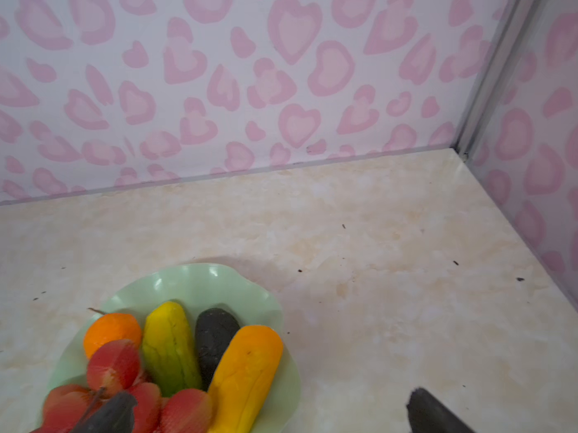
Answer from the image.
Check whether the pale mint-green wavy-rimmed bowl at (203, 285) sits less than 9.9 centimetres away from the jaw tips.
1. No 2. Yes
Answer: 1
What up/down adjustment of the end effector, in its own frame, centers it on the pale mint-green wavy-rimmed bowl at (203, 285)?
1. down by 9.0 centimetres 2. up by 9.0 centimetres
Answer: 1
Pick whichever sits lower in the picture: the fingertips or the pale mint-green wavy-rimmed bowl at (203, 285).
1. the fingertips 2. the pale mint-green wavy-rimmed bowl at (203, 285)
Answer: 1
